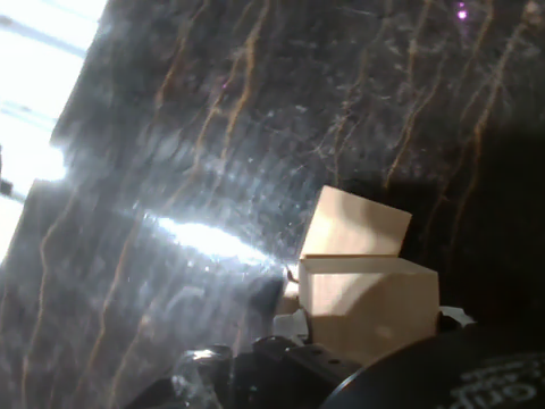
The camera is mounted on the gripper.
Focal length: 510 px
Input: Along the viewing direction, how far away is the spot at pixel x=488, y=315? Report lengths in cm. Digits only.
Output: 30.4
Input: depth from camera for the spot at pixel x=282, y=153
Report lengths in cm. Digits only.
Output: 30.9
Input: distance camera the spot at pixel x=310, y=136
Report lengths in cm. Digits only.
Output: 31.0
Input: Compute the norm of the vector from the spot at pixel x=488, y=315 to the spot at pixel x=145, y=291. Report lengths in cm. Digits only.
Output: 20.4
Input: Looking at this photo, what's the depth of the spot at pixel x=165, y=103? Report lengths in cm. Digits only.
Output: 31.1
